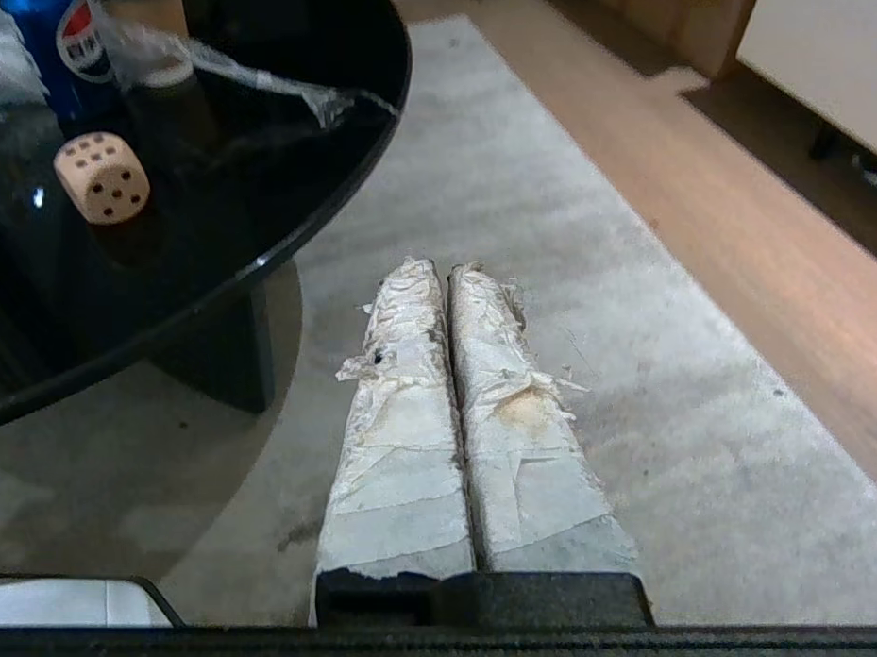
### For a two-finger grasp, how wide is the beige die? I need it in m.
About 0.055 m, judging by the image.

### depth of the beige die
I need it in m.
I'd say 0.434 m.

